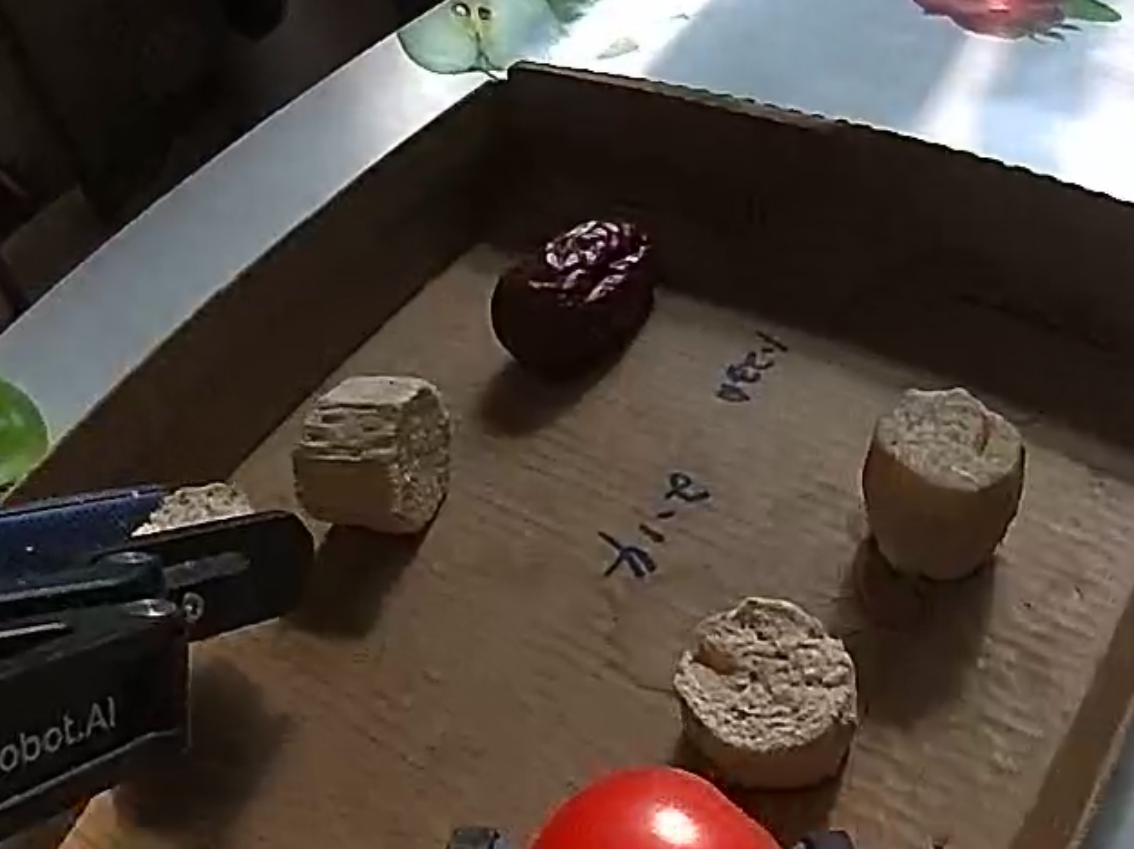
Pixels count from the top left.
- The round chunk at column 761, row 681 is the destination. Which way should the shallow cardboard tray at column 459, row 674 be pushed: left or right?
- Right.
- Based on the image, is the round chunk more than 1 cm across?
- Yes.
